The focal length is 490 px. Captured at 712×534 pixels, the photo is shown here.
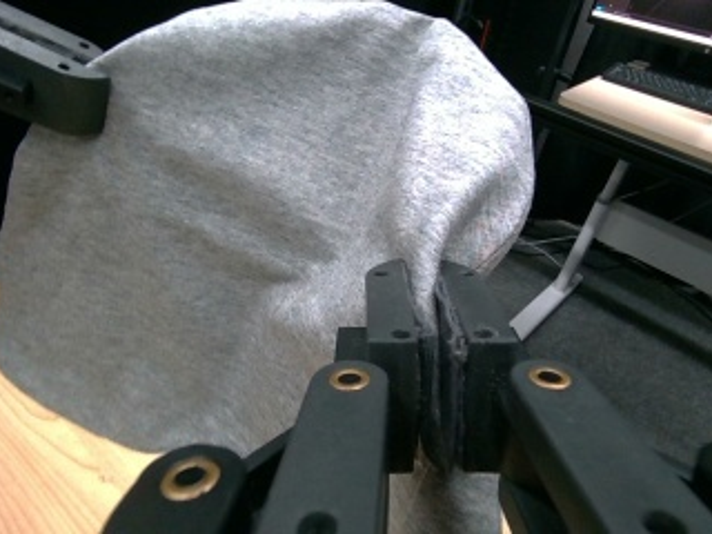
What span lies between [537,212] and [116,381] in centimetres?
195.2

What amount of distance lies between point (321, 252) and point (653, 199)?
168.2 centimetres

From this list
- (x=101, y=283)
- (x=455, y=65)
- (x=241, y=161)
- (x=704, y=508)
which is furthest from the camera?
(x=101, y=283)

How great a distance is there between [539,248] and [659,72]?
77.7 cm

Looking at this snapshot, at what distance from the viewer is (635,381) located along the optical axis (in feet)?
4.50

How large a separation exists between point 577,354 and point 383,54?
147.4 centimetres

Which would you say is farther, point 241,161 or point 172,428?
point 172,428

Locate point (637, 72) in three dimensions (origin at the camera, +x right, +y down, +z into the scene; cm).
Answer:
(68.8, -47.6, 114.4)

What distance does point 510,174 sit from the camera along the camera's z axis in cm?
12.5

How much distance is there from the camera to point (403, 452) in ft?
0.26

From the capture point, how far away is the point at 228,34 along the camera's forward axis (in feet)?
0.52

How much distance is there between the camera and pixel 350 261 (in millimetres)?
148

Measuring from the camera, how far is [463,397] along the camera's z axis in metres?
0.08

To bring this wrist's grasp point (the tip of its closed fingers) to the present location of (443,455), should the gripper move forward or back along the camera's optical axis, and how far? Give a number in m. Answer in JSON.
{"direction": "back", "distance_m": 0.025}

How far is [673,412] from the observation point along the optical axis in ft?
4.25

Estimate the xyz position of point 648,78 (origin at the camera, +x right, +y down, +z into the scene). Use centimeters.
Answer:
(69.6, -44.7, 111.2)

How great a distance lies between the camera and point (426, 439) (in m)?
0.09

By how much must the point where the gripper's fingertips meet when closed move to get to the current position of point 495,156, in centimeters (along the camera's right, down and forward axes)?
(2.2, -3.4, 0.9)

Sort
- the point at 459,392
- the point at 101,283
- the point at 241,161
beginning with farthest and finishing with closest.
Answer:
the point at 101,283 > the point at 241,161 > the point at 459,392

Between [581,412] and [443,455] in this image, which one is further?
[443,455]

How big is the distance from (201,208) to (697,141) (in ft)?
3.29

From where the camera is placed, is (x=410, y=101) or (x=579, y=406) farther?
(x=410, y=101)

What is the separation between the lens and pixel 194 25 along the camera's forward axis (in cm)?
15.8

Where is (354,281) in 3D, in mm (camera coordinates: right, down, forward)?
(0, 4, 142)

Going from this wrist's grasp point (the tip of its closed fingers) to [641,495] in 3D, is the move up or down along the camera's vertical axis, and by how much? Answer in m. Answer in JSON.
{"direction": "down", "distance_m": 0.017}

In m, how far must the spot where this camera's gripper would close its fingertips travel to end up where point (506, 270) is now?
1.68

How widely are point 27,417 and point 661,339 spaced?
66.57 inches
